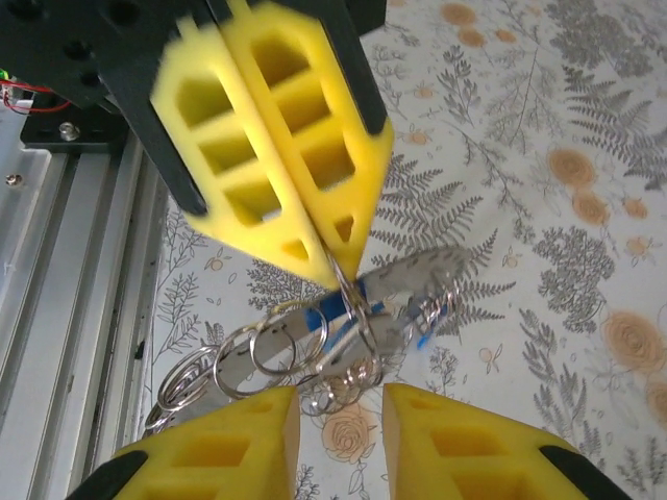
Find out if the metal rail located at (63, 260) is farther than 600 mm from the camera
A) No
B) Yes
A) No
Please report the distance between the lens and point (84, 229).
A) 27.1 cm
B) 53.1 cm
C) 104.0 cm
A) 27.1 cm
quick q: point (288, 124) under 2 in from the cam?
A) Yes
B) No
B) No
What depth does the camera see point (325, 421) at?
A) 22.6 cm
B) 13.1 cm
A) 22.6 cm
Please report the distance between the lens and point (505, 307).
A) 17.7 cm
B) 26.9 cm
B) 26.9 cm
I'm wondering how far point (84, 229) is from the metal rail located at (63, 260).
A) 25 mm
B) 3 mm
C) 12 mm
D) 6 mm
A) 25 mm
